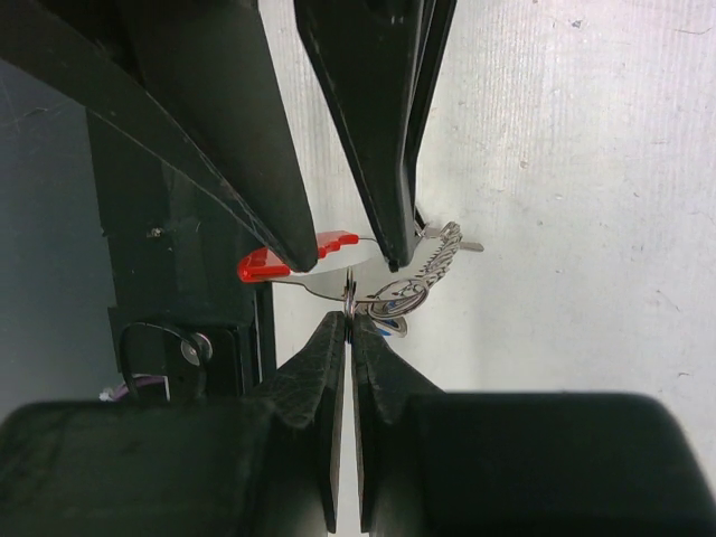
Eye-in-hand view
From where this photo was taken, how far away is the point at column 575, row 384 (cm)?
33.3
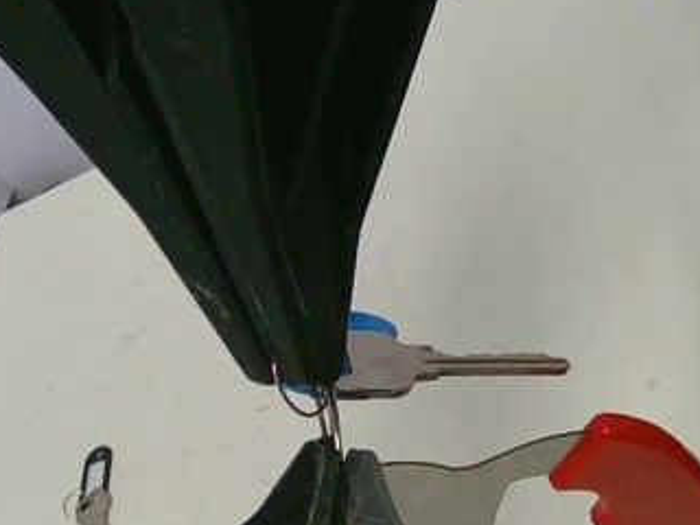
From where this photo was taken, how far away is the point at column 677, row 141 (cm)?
44.8
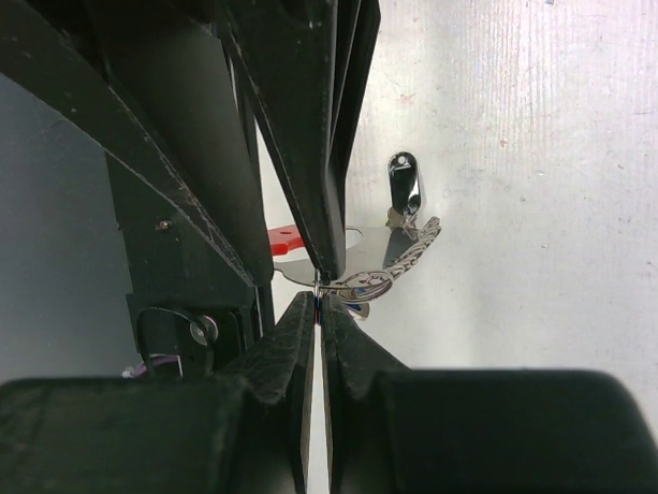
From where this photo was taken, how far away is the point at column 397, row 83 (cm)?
31.6
